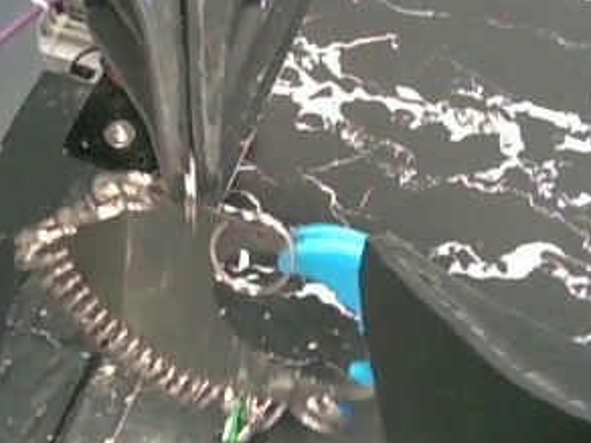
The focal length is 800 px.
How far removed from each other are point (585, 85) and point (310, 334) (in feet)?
0.79

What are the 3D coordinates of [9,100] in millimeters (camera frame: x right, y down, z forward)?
(-197, -83, 523)

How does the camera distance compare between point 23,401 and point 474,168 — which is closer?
point 23,401

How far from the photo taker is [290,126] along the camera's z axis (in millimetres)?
510

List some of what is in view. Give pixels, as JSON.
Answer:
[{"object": "keyring", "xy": [152, 334]}]

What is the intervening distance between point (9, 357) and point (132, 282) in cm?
27.4

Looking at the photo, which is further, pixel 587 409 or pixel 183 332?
pixel 183 332

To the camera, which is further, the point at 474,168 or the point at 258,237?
the point at 474,168

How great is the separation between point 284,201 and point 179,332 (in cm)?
27.4

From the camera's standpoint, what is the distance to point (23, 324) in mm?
459

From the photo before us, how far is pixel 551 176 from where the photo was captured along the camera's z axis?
494 millimetres

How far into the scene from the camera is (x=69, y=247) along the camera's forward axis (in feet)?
0.69

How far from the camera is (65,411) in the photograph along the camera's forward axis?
439 mm

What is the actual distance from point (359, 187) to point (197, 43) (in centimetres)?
31.1

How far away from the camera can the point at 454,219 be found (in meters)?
0.48

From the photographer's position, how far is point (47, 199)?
0.49m

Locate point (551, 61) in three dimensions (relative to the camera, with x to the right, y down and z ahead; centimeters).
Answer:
(16.4, -10.4, 52.9)

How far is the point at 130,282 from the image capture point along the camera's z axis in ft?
0.70
